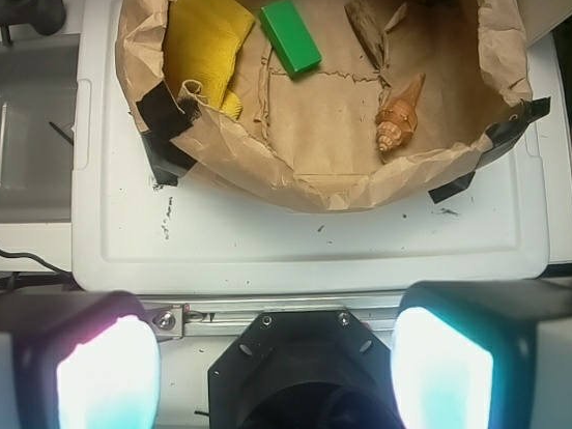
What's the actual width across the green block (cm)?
~3.2 cm

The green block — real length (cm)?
~6.3 cm

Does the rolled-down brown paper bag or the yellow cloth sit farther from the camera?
the yellow cloth

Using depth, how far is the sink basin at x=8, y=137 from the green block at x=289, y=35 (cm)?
~34.0 cm

